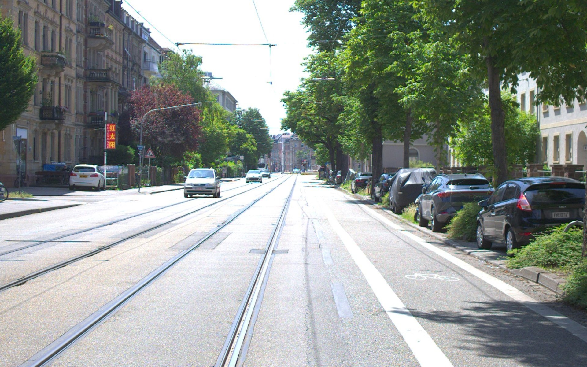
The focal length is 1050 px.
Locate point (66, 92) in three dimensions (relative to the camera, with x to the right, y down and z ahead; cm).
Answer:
(-1631, -630, 7582)

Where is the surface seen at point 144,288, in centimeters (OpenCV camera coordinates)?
(-181, 133, 1288)

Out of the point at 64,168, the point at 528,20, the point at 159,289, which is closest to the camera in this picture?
the point at 159,289

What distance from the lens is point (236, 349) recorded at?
29.0 feet

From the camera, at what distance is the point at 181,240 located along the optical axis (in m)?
21.0

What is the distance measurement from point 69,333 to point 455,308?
14.8 feet

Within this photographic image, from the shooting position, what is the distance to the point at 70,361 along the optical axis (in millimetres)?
8137

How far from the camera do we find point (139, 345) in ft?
28.9

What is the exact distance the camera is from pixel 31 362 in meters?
8.03

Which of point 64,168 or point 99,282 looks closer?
point 99,282

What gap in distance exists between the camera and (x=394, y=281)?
14372 mm

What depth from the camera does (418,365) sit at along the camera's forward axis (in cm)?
803

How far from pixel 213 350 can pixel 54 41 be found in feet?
219

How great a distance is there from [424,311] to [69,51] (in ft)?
206

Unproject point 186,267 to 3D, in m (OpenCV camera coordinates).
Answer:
(-1.55, 1.29, 15.49)

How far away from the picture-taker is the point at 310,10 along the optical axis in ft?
178

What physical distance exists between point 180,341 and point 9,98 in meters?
40.8

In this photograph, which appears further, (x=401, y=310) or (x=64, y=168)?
(x=64, y=168)

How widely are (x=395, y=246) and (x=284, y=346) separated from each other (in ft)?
41.4

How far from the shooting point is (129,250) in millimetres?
18211

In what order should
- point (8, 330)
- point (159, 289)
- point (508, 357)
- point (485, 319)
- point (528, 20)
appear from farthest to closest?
1. point (528, 20)
2. point (159, 289)
3. point (485, 319)
4. point (8, 330)
5. point (508, 357)

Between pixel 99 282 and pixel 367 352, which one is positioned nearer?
pixel 367 352

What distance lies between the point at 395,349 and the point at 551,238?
862 cm
